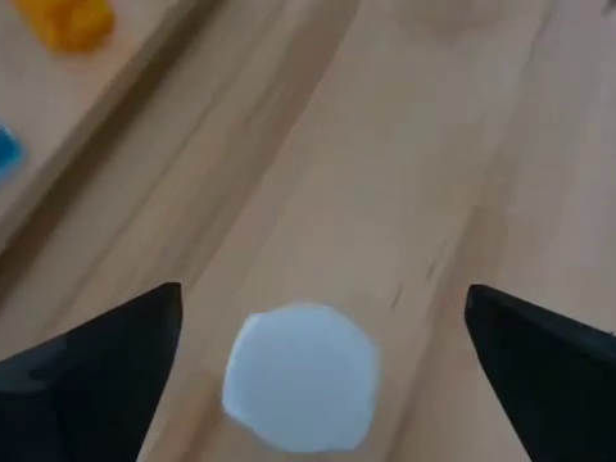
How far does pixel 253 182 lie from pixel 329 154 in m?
0.047

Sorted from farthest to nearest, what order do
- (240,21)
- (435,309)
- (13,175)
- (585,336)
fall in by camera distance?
(240,21) > (435,309) > (13,175) > (585,336)

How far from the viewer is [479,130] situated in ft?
0.825

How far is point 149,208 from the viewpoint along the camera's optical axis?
221 millimetres

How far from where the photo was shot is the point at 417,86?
0.262 meters

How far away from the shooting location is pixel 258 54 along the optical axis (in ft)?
0.873

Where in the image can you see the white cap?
(302, 377)

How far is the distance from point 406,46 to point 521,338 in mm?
237

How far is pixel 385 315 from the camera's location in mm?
206

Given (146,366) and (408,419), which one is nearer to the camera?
(146,366)

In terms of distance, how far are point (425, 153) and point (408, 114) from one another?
0.028 metres

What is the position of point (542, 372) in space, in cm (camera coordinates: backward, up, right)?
(-8.1, -2.8, 4.6)

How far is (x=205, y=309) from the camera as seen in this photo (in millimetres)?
203

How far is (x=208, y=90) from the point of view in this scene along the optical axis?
253mm

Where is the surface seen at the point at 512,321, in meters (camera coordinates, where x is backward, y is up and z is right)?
(-0.090, -0.019, 0.044)

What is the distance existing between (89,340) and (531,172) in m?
0.245

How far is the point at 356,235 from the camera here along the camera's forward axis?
0.221 metres

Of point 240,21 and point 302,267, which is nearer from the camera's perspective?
point 302,267
